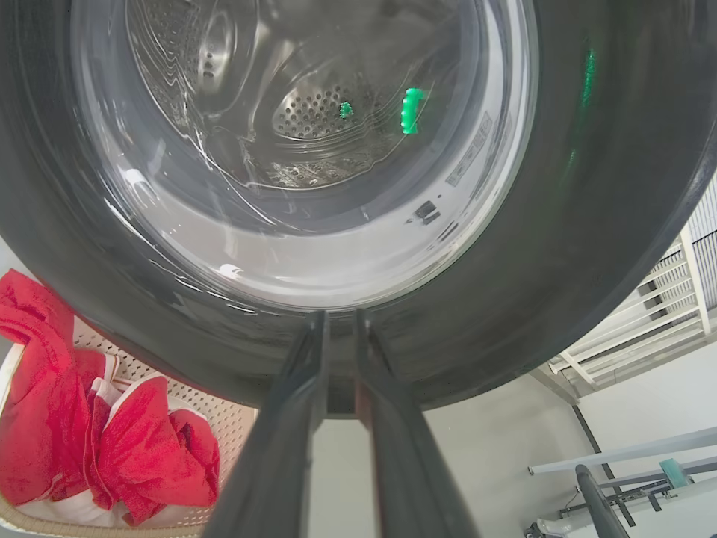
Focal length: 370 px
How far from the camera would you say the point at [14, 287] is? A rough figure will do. The camera is 42 cm from the point at [14, 287].
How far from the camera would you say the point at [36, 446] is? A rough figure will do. The camera is 34 cm from the point at [36, 446].
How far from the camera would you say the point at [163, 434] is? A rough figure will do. The camera is 44 cm from the point at [163, 434].
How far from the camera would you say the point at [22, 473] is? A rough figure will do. The camera is 33 cm from the point at [22, 473].
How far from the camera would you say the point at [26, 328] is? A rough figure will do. The camera is 40 cm from the point at [26, 328].
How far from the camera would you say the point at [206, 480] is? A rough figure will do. The camera is 47 cm from the point at [206, 480].
